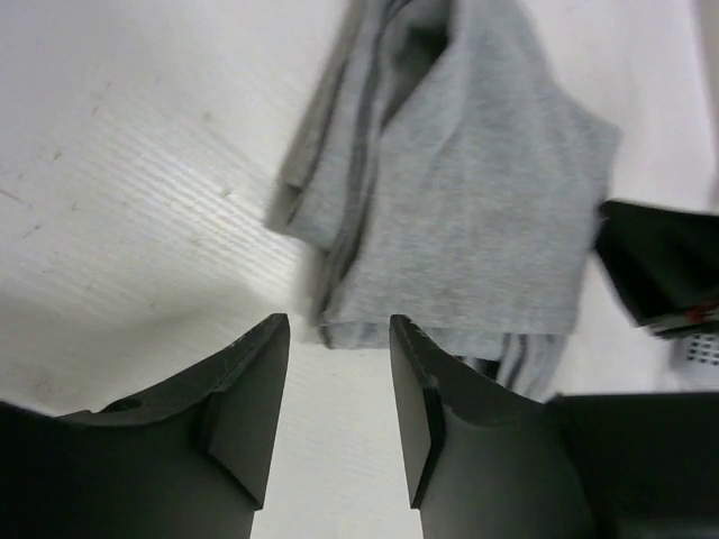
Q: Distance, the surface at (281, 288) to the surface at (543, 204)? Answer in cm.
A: 16.4
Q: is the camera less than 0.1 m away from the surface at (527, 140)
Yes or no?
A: No.
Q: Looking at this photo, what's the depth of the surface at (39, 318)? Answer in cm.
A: 12.4
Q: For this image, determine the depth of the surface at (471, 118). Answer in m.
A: 0.201
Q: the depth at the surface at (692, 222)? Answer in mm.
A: 264
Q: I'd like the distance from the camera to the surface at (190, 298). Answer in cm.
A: 15.1
